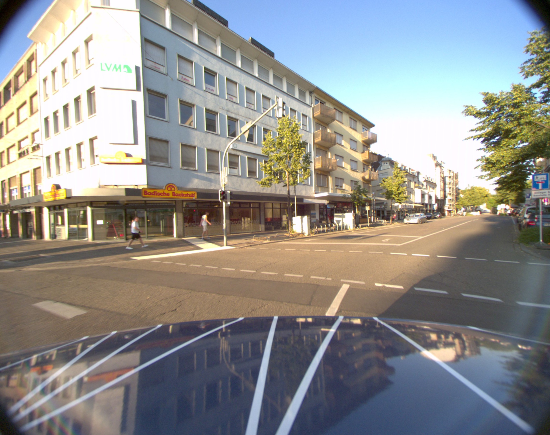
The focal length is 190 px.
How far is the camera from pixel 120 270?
6718 millimetres

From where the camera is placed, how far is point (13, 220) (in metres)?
20.5

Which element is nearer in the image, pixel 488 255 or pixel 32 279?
pixel 32 279

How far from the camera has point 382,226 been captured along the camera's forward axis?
2346 centimetres

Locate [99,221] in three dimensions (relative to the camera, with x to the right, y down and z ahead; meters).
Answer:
(-11.87, 0.11, 13.01)

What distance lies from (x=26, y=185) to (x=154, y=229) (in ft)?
42.3

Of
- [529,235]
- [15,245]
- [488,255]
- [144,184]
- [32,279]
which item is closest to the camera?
[32,279]

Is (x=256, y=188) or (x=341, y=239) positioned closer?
(x=341, y=239)

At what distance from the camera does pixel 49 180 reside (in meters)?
15.5

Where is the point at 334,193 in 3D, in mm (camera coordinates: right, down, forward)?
(7659, -3414, 25369)

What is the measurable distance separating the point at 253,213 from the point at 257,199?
7.65m

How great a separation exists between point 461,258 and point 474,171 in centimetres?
688

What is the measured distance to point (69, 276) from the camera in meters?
6.17

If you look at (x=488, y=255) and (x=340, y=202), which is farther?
(x=340, y=202)

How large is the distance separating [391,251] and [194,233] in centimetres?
1235

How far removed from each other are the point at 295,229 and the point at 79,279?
12.6 metres

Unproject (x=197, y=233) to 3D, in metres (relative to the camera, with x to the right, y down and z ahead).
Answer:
(-5.82, 1.02, 14.20)

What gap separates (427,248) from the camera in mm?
8997

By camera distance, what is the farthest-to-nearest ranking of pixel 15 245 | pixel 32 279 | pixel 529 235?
pixel 15 245 > pixel 529 235 > pixel 32 279

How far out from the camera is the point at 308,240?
1339 cm

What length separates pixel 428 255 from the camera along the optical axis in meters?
7.56

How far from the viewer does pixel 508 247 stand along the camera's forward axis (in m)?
8.99

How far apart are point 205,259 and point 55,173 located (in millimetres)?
16198
